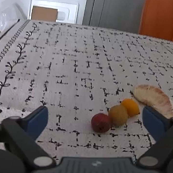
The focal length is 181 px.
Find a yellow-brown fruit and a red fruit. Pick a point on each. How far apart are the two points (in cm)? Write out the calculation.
Yellow-brown fruit: at (118, 115), depth ≈ 22.1 cm
Red fruit: at (100, 122), depth ≈ 20.4 cm
Difference in the image plane ≈ 2.3 cm
Depth difference = 22.1 - 20.4 = 1.7 cm
Total distance = √(difference in the image plane² + depth difference²) = √(2.3² + 1.7²) = 2.9 cm
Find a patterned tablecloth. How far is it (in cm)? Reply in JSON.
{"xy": [86, 59], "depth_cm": 35.5}
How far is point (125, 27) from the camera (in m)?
1.83
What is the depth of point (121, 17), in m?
1.77
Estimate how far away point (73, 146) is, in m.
0.19
